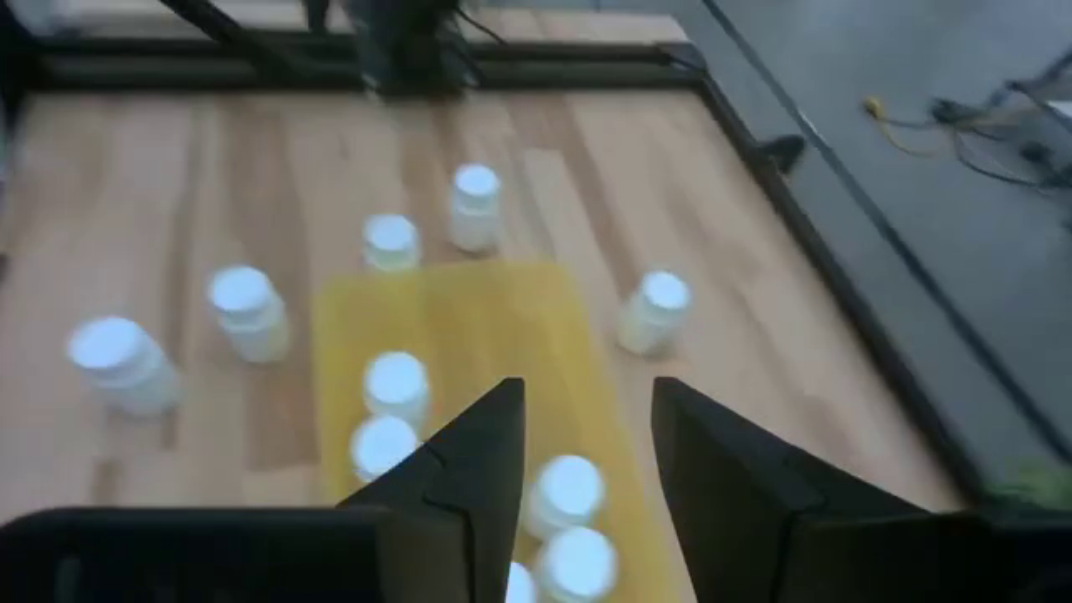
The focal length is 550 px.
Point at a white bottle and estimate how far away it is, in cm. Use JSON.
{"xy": [113, 350], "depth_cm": 31.8}
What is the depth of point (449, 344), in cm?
44.0
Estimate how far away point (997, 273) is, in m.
2.10
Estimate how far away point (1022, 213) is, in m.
2.33
